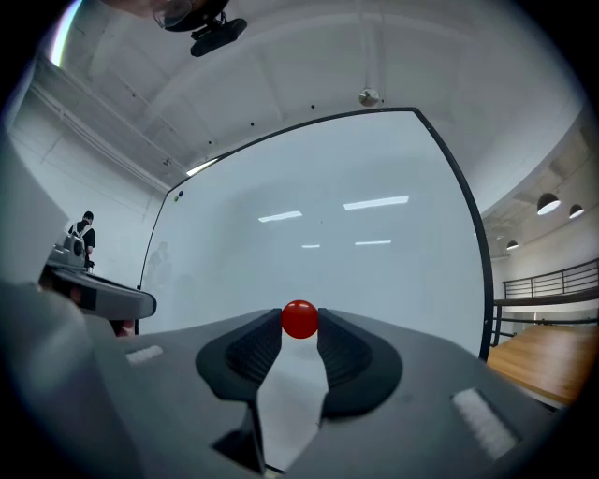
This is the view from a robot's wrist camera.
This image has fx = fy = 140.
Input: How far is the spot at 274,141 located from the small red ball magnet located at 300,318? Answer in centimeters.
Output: 41.3
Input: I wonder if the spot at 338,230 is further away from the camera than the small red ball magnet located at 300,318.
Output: Yes
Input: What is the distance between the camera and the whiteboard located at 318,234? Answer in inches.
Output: 8.5
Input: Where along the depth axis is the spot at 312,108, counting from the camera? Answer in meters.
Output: 1.625
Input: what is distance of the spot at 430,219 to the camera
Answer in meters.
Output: 0.160
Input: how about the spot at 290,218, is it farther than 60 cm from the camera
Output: No
